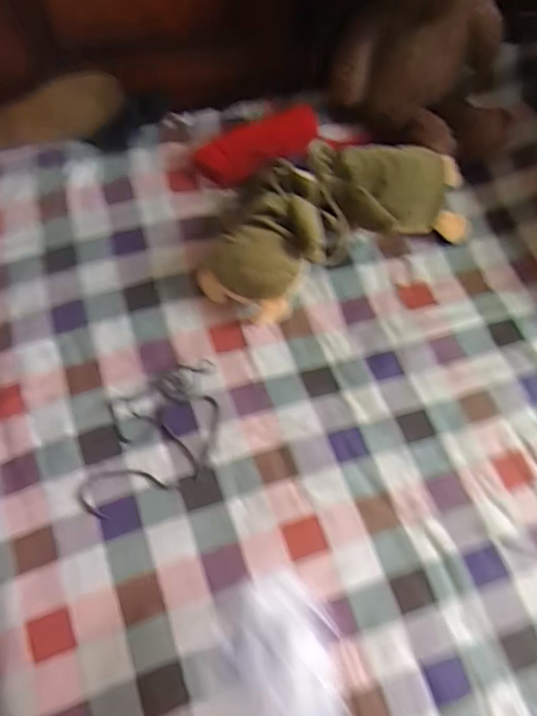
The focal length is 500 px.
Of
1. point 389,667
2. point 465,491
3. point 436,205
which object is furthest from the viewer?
point 436,205

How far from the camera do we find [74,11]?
641 mm

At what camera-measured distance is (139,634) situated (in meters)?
0.57

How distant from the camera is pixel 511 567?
619 mm

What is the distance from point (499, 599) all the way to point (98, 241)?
71.1cm

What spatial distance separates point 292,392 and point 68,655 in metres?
0.41

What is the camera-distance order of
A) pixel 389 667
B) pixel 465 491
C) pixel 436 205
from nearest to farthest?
pixel 389 667, pixel 465 491, pixel 436 205

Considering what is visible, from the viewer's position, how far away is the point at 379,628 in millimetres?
583

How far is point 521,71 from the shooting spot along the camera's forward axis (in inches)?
36.96

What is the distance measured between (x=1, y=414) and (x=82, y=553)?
0.689ft

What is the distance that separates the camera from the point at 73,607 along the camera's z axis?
1.886 ft

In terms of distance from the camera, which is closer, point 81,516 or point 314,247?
point 81,516

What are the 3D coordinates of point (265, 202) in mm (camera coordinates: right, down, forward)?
(-4, -228, 726)

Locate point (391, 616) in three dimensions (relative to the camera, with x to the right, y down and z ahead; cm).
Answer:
(14.5, 30.5, 58.6)

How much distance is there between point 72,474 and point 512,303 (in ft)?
2.23

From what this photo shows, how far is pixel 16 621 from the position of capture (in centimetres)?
56.5

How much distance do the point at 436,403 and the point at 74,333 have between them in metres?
0.52

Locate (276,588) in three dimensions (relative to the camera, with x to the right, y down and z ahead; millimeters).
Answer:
(8, 252, 542)

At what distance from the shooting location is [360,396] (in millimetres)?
693

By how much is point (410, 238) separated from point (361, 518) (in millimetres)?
430

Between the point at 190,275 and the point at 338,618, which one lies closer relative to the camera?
the point at 338,618

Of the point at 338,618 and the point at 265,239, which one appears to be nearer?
the point at 338,618

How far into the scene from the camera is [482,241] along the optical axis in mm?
812
